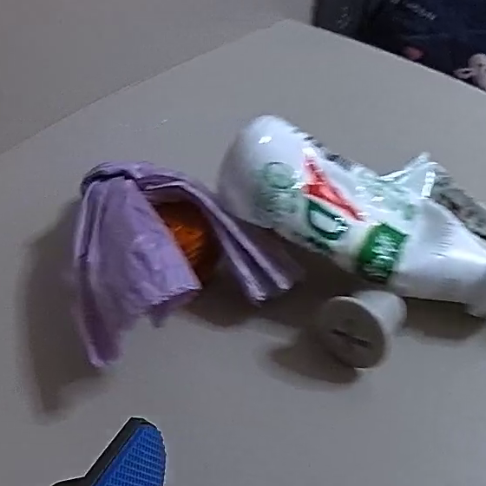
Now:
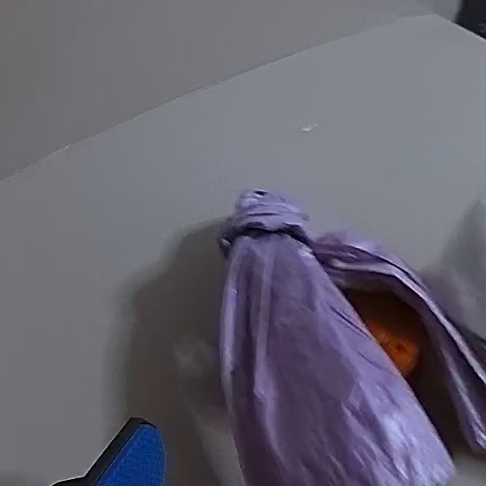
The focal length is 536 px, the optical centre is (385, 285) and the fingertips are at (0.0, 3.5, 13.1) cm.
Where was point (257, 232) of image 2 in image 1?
[100, 178]
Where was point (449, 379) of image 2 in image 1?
[227, 257]
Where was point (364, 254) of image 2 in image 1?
[166, 178]
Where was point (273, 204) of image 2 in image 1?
[118, 162]
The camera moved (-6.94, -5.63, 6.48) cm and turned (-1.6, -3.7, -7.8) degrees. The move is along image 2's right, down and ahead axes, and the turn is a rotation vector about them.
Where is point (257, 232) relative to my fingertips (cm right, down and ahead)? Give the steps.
Same point in image 1: (100, 178)
Lens distortion: too large to triangulate
Depth ≈ 16.1 cm
Right of the camera = (x - centre x) × depth / focal length = (257 - 385) × 16.1 / 536 = -3.8 cm
Down from the camera = (y - centre y) × depth / focal length = (232 - 285) × 16.1 / 536 = -1.6 cm
From the fingertips = (right, down, depth) - fingertips = (-3.8, -1.6, 16.1) - (0.0, 3.5, 13.1) = (-3.8, -5.1, 3.0) cm
If I closed now, would that point be between the fingertips? no
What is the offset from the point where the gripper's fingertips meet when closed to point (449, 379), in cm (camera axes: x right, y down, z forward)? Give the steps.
Same point in image 1: (227, 257)
Lens distortion: small
With the camera's turn undone = (227, 257) rotated by (1.6, 3.7, 7.8) degrees = (270, 224)
Parallax in x = 270 - 449 = -179 px
Pixels from centre = 270 - 385 = -115 px
Depth = (focal length × move right - pixels from centre × move ahead) / parallax = (536 × (-6.94) - (-115) × 6.48) / (-179) = (-3719.84 - (-745.2)) / (-179) = -2974.64 / (-179) = 16.6 cm
Right of the camera = (x - centre x) × depth / focal length = (449 - 385) × 16.6 / 536 = 2.0 cm
Down from the camera = (y - centre y) × depth / focal length = (379 - 285) × 16.6 / 536 = 2.9 cm
From the fingertips = (right, down, depth) - fingertips = (2.0, 2.9, 16.6) - (0.0, 3.5, 13.1) = (2.0, -0.6, 3.5) cm
If I closed now, would that point be between the fingertips? no
